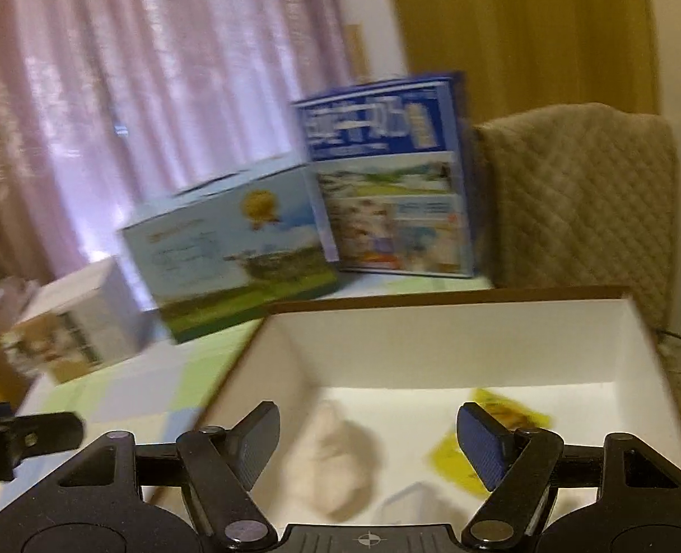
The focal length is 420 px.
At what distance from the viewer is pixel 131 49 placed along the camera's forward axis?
1207mm

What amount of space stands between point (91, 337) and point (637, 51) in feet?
3.512

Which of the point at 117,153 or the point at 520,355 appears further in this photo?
the point at 117,153

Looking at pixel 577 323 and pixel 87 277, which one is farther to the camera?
pixel 87 277

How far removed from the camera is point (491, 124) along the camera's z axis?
0.584 m

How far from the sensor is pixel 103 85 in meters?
1.243

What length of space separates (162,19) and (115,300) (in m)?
1.142

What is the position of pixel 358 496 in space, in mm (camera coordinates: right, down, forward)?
(13, 192, 331)

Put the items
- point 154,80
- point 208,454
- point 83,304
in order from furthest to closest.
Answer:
point 154,80 > point 83,304 > point 208,454

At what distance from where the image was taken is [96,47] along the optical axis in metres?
1.175

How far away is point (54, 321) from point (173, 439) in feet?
0.994

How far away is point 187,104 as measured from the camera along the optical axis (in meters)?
1.340

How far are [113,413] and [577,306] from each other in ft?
1.909

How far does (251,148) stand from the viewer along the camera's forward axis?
146.1 cm

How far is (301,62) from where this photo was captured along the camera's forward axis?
1.272m

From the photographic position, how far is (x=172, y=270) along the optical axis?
0.561 metres

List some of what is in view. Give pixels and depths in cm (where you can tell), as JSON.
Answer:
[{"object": "light blue milk carton case", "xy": [229, 253], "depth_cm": 56.9}, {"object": "crumpled white cloth", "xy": [336, 465], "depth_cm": 31.9}, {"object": "white box", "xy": [72, 320], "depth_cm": 56.0}, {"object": "yellow snack packet", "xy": [454, 454]}, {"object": "dark blue milk case", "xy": [392, 174], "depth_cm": 54.5}]

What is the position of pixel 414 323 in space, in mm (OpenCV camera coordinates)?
(68, 43, 378)
